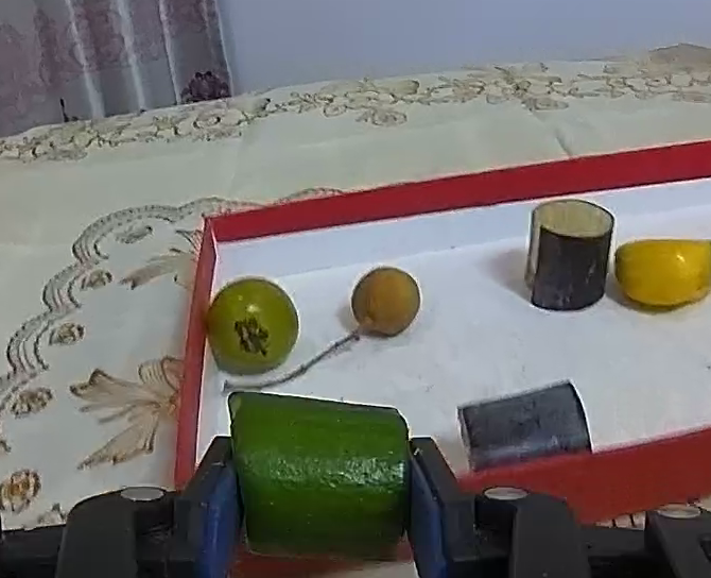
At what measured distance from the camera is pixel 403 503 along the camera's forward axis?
0.443 ft

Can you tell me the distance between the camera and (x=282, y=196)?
464mm

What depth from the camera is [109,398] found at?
0.988ft

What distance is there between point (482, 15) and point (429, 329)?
1.020 m

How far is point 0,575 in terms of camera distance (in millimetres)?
87

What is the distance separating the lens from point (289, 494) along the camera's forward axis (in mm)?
134

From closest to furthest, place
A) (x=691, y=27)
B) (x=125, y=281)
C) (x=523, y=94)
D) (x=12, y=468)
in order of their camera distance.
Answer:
1. (x=12, y=468)
2. (x=125, y=281)
3. (x=523, y=94)
4. (x=691, y=27)

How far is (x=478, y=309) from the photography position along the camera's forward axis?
0.324 m

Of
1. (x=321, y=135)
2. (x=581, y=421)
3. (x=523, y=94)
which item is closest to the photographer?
(x=581, y=421)

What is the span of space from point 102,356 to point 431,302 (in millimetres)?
142

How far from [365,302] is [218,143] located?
0.935 feet

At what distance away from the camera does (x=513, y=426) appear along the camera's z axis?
8.26 inches

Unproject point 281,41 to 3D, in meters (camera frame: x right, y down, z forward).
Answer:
(-0.127, -0.431, 1.342)

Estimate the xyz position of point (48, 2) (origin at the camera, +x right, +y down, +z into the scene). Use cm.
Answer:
(-45.4, -42.4, 106.4)

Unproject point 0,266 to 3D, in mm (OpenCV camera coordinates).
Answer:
(-202, -12, 422)

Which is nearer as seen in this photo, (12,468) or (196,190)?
(12,468)

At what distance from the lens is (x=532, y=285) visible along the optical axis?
1.062 feet

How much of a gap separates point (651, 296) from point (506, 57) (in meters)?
1.011

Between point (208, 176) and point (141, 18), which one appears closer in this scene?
point (208, 176)

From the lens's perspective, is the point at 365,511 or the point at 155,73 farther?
the point at 155,73

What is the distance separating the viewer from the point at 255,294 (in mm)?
293

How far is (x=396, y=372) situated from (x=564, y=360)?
6.3 centimetres

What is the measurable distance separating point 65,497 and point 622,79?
20.86 inches
